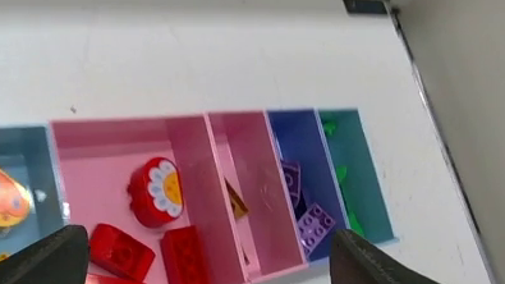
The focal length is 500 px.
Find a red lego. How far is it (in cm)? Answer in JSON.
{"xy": [115, 251], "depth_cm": 44.5}
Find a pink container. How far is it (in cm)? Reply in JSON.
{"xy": [99, 151], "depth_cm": 48.2}
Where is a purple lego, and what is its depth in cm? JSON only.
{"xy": [315, 223], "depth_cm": 54.7}
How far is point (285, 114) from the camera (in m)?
0.556
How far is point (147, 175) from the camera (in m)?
0.467
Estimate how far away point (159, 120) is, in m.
0.460
